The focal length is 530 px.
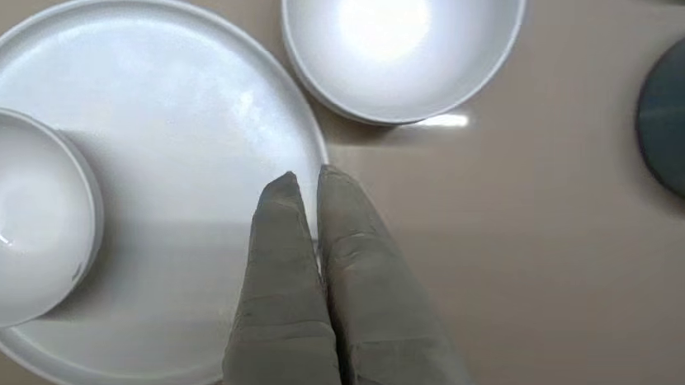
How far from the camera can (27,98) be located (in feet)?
1.019

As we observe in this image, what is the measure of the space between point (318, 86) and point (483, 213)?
0.509ft

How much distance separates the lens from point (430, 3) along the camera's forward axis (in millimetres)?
299

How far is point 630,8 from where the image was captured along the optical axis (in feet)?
1.203

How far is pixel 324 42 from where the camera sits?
0.287 metres

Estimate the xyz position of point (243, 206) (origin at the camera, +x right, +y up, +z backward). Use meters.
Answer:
(-0.064, -0.009, -0.333)

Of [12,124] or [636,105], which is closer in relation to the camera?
[12,124]

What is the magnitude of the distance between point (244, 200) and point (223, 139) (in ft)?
0.133

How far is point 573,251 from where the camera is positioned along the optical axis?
0.372 metres

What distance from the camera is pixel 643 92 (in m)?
0.365

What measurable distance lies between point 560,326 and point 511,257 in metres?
0.059

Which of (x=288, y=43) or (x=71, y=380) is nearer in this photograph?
(x=288, y=43)

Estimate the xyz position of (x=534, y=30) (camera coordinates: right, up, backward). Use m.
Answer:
(0.119, 0.101, -0.359)

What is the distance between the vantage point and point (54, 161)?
1.014 feet

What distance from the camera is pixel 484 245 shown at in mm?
363

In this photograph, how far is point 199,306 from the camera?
334mm

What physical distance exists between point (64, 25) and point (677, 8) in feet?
1.258

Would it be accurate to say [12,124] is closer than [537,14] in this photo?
Yes

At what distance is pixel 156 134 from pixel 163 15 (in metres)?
0.072

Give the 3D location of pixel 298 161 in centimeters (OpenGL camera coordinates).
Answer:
(-2.9, 1.9, -33.3)
